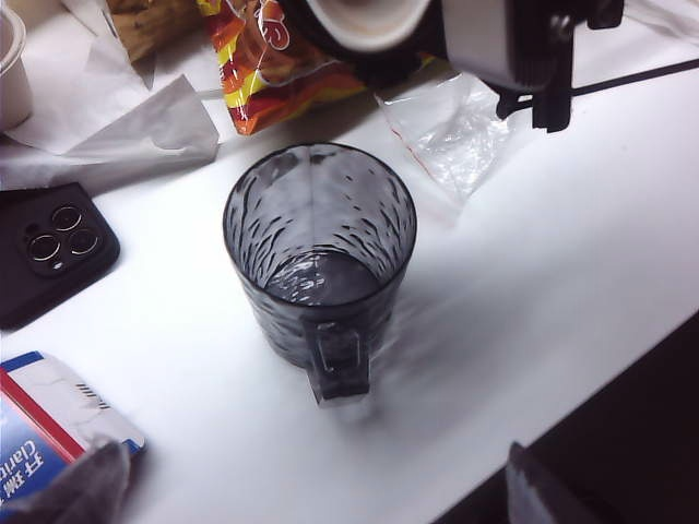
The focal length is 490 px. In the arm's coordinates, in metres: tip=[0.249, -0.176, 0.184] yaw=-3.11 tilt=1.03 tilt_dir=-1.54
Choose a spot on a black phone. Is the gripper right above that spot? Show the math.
Black phone: at (49, 251)
Going straight down, the gripper lands at: (334, 514)
Error right in the picture ≈ -0.162 m
Error up in the picture ≈ 0.125 m
Picture right, in the arm's axes = (cos(yaw), sin(yaw)) = (cos(-3.11), sin(-3.11)) = (-1.000, -0.032)
Picture up, in the arm's axes = (-sin(yaw), cos(yaw)) = (0.032, -1.000)
Move = error right × picture right + error up × picture up = -0.162 × (-1.000, -0.032) + 0.125 × (0.032, -1.000) = (0.166, -0.120) m
New position = tip + move = (0.249, -0.176) + (0.166, -0.120) = (0.415, -0.296) m
Length of the move = √(0.166² + (-0.120)²) = 0.205 m
Lined up (within 0.02 m)? 0.205 ≥ 0.02, so no
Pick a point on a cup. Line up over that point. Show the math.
Cup: at (319, 246)
Going straight down, the gripper lands at: (334, 514)
Error right in the picture ≈ -0.014 m
Error up in the picture ≈ 0.134 m
Picture right, in the arm's axes = (cos(yaw), sin(yaw)) = (cos(-3.11), sin(-3.11)) = (-1.000, -0.032)
Picture up, in the arm's axes = (-sin(yaw), cos(yaw)) = (0.032, -1.000)
Move = error right × picture right + error up × picture up = -0.014 × (-1.000, -0.032) + 0.134 × (0.032, -1.000) = (0.018, -0.134) m
New position = tip + move = (0.249, -0.176) + (0.018, -0.134) = (0.267, -0.310) m
Length of the move = √(0.018² + (-0.134)²) = 0.135 m
Lined up to begin with (within 0.02 m)? 0.135 ≥ 0.02, so no
